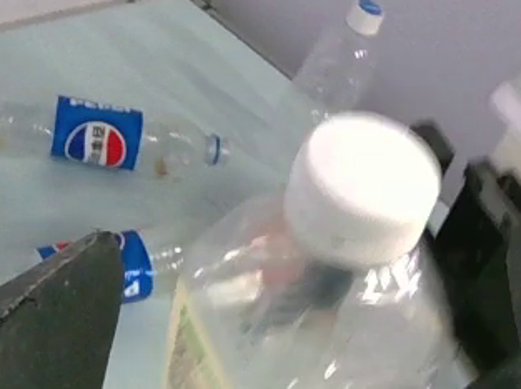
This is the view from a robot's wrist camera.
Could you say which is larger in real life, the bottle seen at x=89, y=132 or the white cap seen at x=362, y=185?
The bottle

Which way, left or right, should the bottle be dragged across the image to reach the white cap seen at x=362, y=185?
Right

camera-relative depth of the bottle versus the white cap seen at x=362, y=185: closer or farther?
Farther

